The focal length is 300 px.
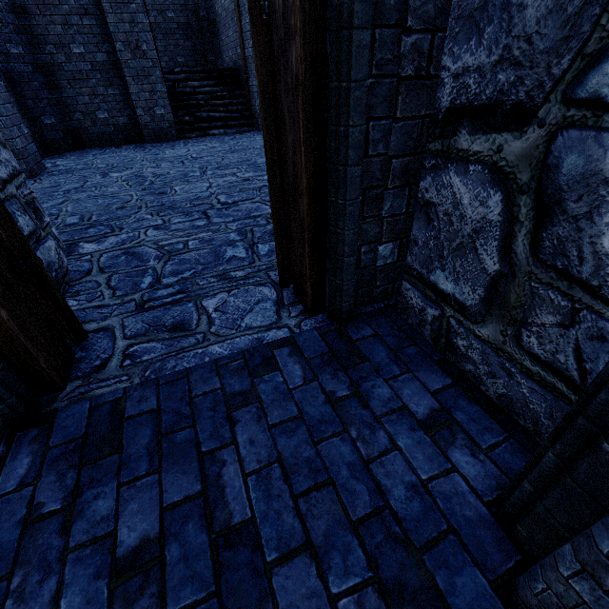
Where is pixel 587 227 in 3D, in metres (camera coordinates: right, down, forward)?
(1.03, -0.28, 1.11)

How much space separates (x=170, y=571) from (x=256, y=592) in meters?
0.35

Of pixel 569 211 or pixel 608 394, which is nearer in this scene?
pixel 608 394

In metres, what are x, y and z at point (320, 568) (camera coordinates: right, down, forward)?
(0.06, 1.02, 1.18)

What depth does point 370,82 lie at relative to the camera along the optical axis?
1.56 m

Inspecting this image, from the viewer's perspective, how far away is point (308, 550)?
4.01 feet

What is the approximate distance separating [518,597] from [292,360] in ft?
4.71

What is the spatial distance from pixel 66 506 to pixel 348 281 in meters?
1.89

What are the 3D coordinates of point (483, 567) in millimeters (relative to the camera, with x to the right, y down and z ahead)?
(682, 1001, 1158)

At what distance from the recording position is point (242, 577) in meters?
1.17

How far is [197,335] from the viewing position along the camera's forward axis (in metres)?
2.28

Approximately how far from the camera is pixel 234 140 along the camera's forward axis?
9375 mm

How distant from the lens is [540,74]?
1.12 m

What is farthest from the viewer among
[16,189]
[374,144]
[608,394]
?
[16,189]

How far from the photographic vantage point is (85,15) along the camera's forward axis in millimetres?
7891

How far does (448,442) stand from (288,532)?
0.88 metres

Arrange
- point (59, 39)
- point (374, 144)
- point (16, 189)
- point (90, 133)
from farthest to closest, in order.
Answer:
1. point (90, 133)
2. point (59, 39)
3. point (16, 189)
4. point (374, 144)

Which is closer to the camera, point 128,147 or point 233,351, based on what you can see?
point 233,351

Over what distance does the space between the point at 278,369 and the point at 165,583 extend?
1103 mm

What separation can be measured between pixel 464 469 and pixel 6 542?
80.3 inches

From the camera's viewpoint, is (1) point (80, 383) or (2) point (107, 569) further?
(1) point (80, 383)

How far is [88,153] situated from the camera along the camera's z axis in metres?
8.64

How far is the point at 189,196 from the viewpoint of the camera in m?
5.02
